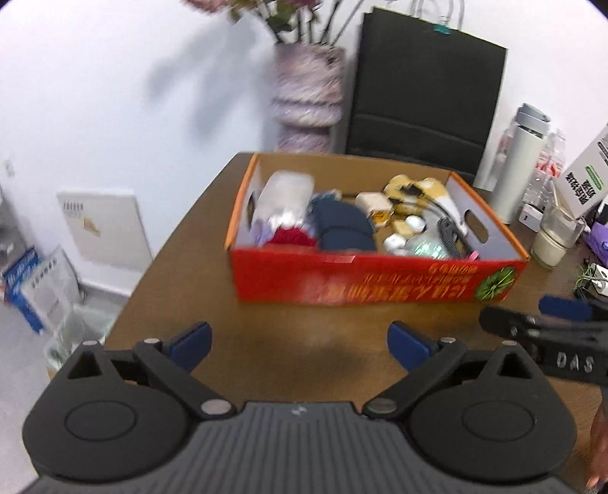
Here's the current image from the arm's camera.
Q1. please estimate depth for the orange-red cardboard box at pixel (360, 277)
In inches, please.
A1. It's about 9.7 inches away.

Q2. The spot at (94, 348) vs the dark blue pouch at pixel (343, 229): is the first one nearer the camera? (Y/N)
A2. Y.

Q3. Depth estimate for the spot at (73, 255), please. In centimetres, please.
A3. Depth: 95.0 centimetres.

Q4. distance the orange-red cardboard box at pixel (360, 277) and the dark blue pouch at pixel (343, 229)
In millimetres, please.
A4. Best guess: 75 millimetres.

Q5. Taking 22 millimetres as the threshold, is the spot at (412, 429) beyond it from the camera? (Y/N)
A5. Y.

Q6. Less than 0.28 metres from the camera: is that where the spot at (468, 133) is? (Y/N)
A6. N.

